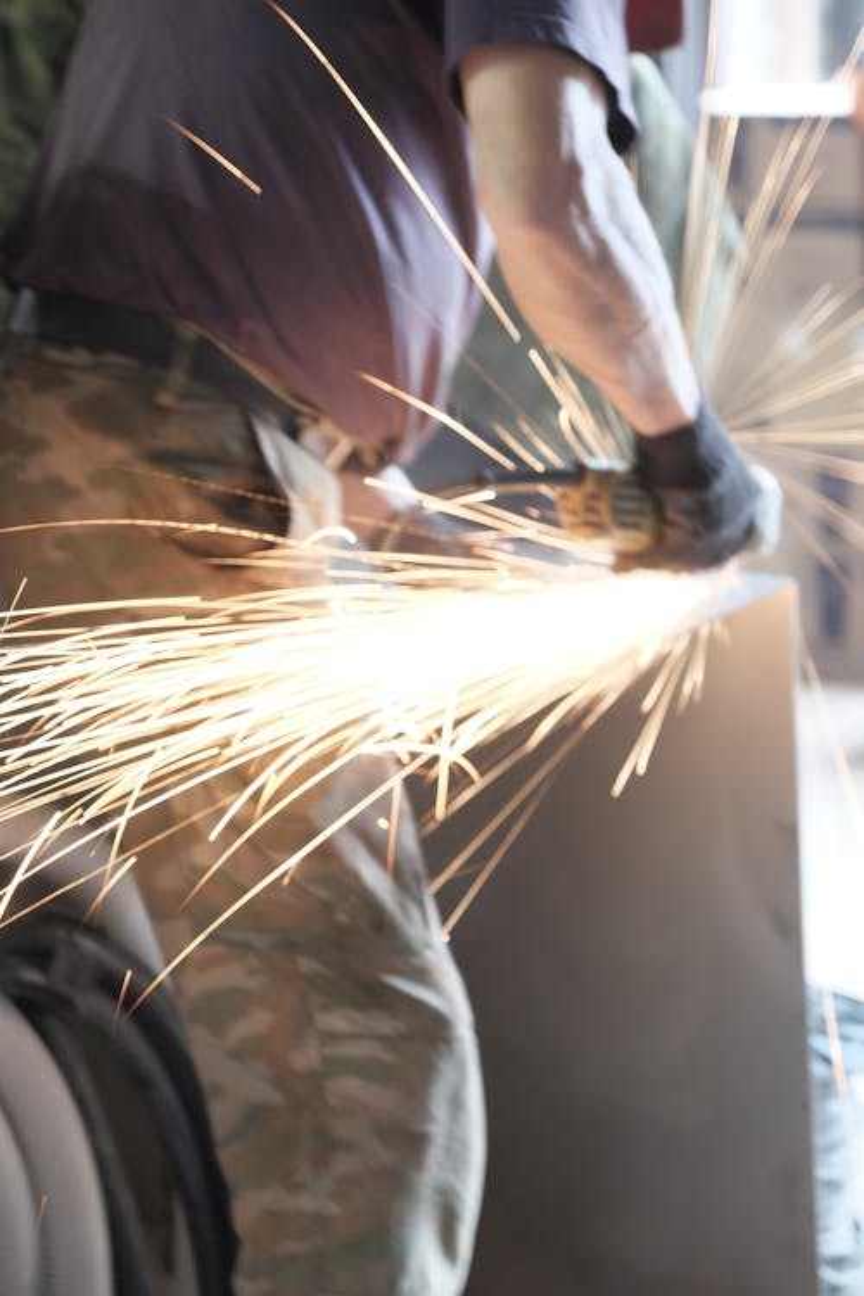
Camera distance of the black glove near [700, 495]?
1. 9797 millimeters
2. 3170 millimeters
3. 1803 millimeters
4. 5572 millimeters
3
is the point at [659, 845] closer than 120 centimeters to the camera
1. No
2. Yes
1
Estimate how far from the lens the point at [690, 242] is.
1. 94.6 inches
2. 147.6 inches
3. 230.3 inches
1
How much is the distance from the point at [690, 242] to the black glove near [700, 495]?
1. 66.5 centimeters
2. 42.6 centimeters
1
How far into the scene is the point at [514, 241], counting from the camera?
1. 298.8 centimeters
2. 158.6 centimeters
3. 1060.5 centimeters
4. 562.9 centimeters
2
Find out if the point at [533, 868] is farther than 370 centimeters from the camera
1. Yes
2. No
2
